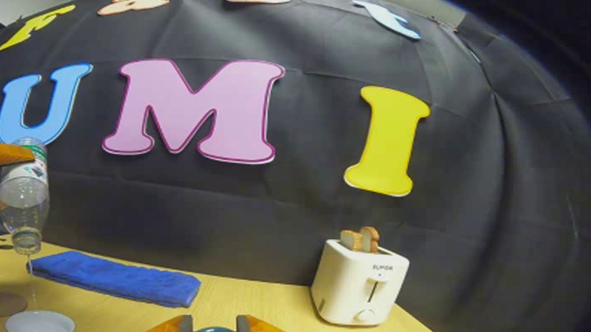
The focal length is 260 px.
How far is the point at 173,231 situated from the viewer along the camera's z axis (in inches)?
18.64

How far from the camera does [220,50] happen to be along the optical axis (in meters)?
0.51

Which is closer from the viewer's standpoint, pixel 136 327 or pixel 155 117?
pixel 136 327

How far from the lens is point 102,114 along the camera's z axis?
1.460 feet

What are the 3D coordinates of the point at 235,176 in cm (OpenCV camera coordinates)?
(-12.1, 2.4, 50.1)

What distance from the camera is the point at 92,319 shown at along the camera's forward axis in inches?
7.44

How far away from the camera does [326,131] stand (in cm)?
54.6

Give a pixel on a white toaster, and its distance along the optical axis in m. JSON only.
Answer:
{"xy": [360, 282], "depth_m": 0.355}

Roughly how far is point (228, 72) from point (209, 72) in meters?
0.04

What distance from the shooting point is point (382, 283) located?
35.8 cm

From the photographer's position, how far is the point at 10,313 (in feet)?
0.32

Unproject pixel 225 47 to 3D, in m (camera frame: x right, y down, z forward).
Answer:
(-0.122, -0.330, 0.513)

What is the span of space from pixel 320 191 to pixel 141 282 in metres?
0.41

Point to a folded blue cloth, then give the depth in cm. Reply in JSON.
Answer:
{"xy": [115, 277], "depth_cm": 32.5}

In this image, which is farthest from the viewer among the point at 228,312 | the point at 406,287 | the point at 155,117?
the point at 406,287

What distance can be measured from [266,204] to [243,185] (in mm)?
63

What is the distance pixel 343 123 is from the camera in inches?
21.89

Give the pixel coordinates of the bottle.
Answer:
[23, 198]

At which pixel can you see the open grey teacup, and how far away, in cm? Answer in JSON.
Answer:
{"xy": [40, 330], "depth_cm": 10.0}

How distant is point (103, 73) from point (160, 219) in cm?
45.2
